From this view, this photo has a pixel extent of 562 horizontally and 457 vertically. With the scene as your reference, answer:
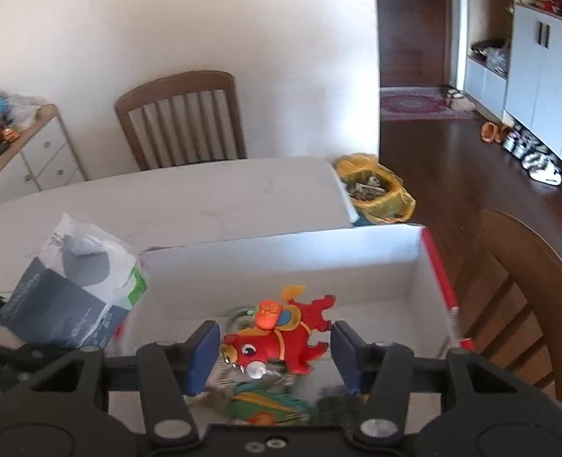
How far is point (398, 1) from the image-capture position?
7.357ft

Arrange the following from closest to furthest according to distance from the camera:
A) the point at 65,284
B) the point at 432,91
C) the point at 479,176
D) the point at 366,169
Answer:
the point at 65,284
the point at 366,169
the point at 479,176
the point at 432,91

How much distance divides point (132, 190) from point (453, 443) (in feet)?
2.16

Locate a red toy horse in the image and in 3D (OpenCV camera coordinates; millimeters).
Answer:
[279,337], at (-1, 44, 137)

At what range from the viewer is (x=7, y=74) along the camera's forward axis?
102.9 cm

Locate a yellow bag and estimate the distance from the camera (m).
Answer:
(376, 194), 1.298 m

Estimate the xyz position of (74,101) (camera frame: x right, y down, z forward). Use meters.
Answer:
(-0.828, -0.526, 1.171)

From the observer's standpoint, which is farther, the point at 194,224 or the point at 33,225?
the point at 33,225

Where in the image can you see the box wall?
[136,306]

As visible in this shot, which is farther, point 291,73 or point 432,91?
point 432,91

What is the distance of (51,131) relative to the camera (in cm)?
113.8

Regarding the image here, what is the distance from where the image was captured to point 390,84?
8.931 ft

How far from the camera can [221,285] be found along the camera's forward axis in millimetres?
349

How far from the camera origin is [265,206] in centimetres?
52.6

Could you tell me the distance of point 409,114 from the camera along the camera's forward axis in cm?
237.0

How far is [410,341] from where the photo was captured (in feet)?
1.08

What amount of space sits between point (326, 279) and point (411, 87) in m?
2.93

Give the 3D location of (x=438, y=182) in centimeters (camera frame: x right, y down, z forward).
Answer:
(85.7, -25.6, 176.6)

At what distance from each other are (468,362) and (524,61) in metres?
2.40

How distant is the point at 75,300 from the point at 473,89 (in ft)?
9.87
